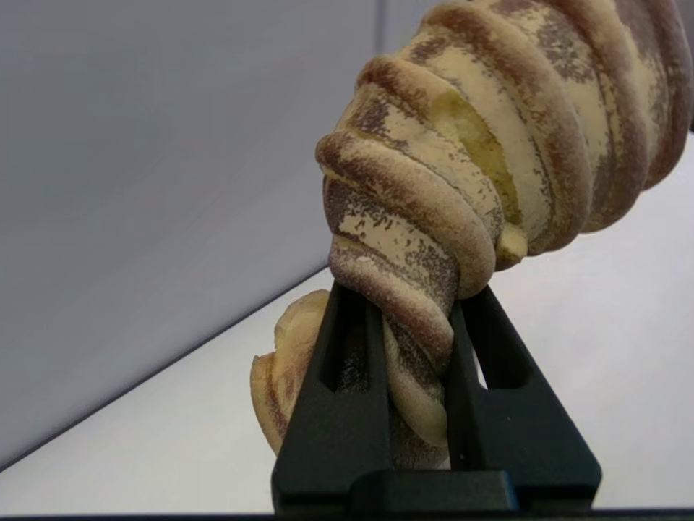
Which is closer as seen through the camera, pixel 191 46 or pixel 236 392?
pixel 191 46

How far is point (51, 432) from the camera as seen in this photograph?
297 millimetres

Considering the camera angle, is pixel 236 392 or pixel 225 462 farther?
pixel 236 392

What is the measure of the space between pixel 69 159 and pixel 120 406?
0.584ft

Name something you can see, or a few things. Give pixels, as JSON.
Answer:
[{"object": "bread", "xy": [481, 167]}]

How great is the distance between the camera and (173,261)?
274 mm

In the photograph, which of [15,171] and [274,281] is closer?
[15,171]

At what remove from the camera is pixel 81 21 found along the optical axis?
172mm

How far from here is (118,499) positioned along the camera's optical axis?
0.274 metres

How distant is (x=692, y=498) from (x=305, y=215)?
11.93 inches

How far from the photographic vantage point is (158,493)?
276 mm

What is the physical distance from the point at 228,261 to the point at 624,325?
0.980 ft

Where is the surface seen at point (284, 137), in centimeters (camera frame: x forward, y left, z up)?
(26.9, 3.5, 7.0)

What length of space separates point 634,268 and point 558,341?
11.1 centimetres

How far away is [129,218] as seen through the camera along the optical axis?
0.778 feet

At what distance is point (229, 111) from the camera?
0.770 ft

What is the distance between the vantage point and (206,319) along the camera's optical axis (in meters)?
0.326

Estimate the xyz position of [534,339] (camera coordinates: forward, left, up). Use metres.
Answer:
(0.340, -0.140, -0.059)
